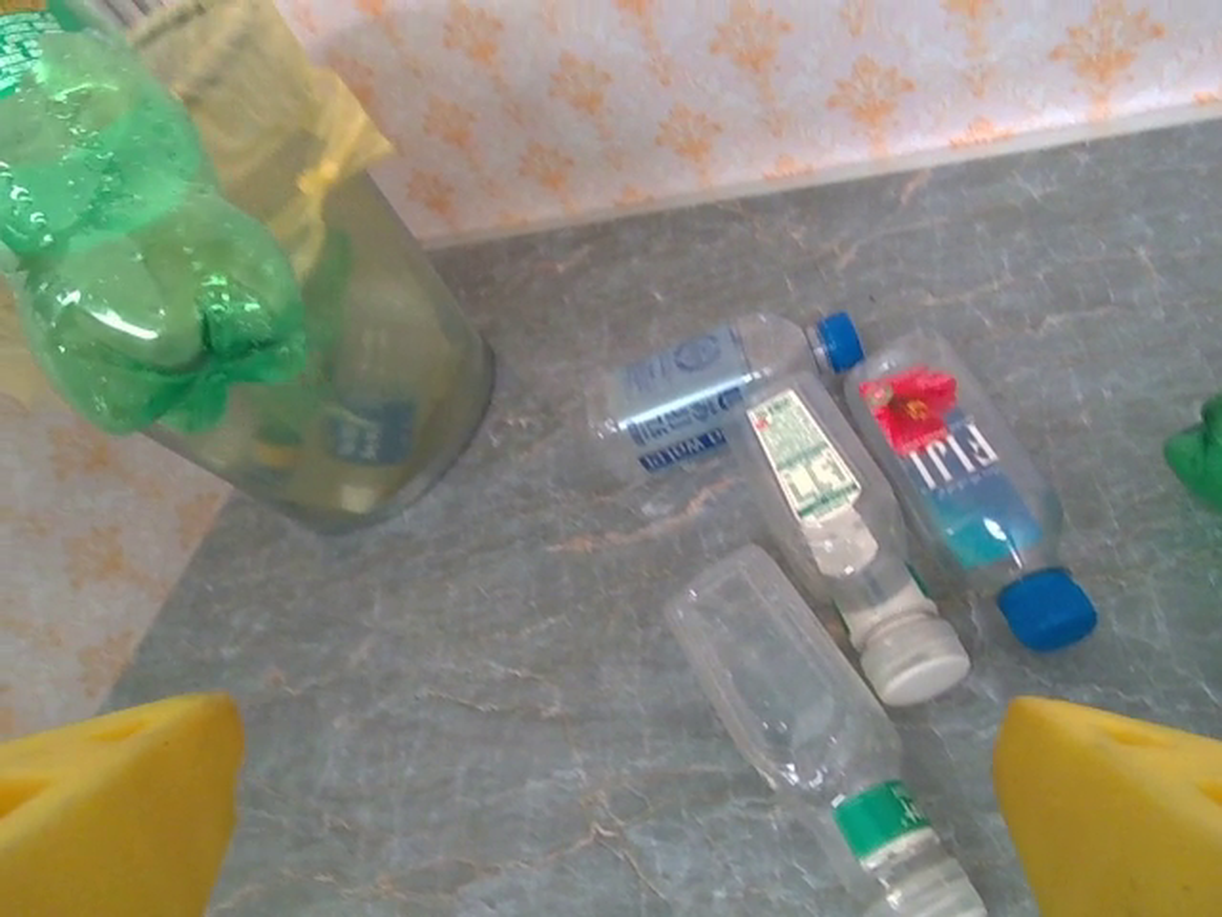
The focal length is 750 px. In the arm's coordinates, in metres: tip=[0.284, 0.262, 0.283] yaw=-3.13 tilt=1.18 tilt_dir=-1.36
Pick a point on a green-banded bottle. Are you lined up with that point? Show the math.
Green-banded bottle: at (783, 698)
Spot straight below the gripper: below the image
Error right in the image ≈ -0.027 m
Error up in the image ≈ 0.079 m
Image right, in the arm's axes = (cos(yaw), sin(yaw)) = (cos(-3.13), sin(-3.13)) = (-1.000, -0.012)
Image up, in the arm's axes = (-sin(yaw), cos(yaw)) = (0.012, -1.000)
Move = error right × image right + error up × image up = -0.027 × (-1.000, -0.012) + 0.079 × (0.012, -1.000) = (0.028, -0.079) m
New position = tip + move = (0.284, 0.262) + (0.028, -0.079) = (0.312, 0.183) m
Length of the move = √(0.028² + (-0.079)²) = 0.084 m
Lined up (within 0.02 m)? 0.084 ≥ 0.02, so no
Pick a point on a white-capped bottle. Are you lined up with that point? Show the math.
White-capped bottle: at (827, 512)
Spot straight below the gripper: below the image
Error right in the image ≈ 0.004 m
Error up in the image ≈ 0.158 m
Image right, in the arm's axes = (cos(yaw), sin(yaw)) = (cos(-3.13), sin(-3.13)) = (-1.000, -0.012)
Image up, in the arm's axes = (-sin(yaw), cos(yaw)) = (0.012, -1.000)
Move = error right × image right + error up × image up = 0.004 × (-1.000, -0.012) + 0.158 × (0.012, -1.000) = (-0.002, -0.158) m
New position = tip + move = (0.284, 0.262) + (-0.002, -0.158) = (0.282, 0.104) m
Length of the move = √((-0.002)² + (-0.158)²) = 0.158 m
Lined up (within 0.02 m)? 0.158 ≥ 0.02, so no
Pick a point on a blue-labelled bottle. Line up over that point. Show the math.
Blue-labelled bottle: at (697, 402)
Spot straight below the gripper: below the image
Error right in the image ≈ -0.052 m
Error up in the image ≈ 0.251 m
Image right, in the arm's axes = (cos(yaw), sin(yaw)) = (cos(-3.13), sin(-3.13)) = (-1.000, -0.012)
Image up, in the arm's axes = (-sin(yaw), cos(yaw)) = (0.012, -1.000)
Move = error right × image right + error up × image up = -0.052 × (-1.000, -0.012) + 0.251 × (0.012, -1.000) = (0.055, -0.250) m
New position = tip + move = (0.284, 0.262) + (0.055, -0.250) = (0.339, 0.012) m
Length of the move = √(0.055² + (-0.250)²) = 0.256 m
Lined up to begin with (within 0.02 m)? 0.256 ≥ 0.02, so no
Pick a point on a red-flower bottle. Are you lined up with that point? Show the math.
Red-flower bottle: at (957, 486)
Spot straight below the gripper: below the image
Error right in the image ≈ 0.059 m
Error up in the image ≈ 0.158 m
Image right, in the arm's axes = (cos(yaw), sin(yaw)) = (cos(-3.13), sin(-3.13)) = (-1.000, -0.012)
Image up, in the arm's axes = (-sin(yaw), cos(yaw)) = (0.012, -1.000)
Move = error right × image right + error up × image up = 0.059 × (-1.000, -0.012) + 0.158 × (0.012, -1.000) = (-0.057, -0.159) m
New position = tip + move = (0.284, 0.262) + (-0.057, -0.159) = (0.227, 0.103) m
Length of the move = √((-0.057)² + (-0.159)²) = 0.169 m
Lined up (within 0.02 m)? 0.169 ≥ 0.02, so no
